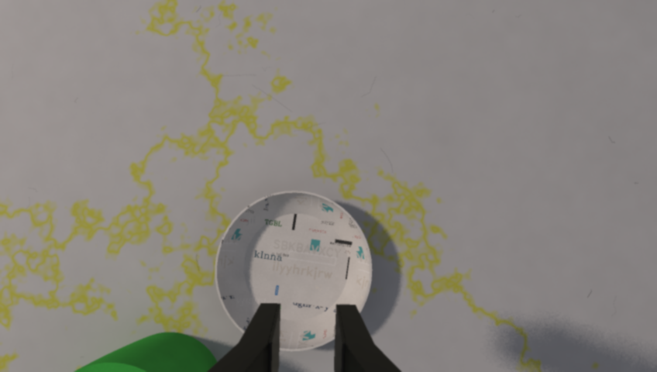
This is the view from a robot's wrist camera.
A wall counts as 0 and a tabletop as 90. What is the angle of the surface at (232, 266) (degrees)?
about 45°
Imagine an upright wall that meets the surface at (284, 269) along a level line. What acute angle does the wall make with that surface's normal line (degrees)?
about 0°
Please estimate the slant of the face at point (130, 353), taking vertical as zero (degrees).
about 1°
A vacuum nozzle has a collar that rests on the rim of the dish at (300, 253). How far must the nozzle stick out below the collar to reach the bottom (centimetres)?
about 1.7 cm
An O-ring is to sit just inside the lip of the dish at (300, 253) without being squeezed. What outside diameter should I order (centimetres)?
about 8.9 cm
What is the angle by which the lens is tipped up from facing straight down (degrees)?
about 7°
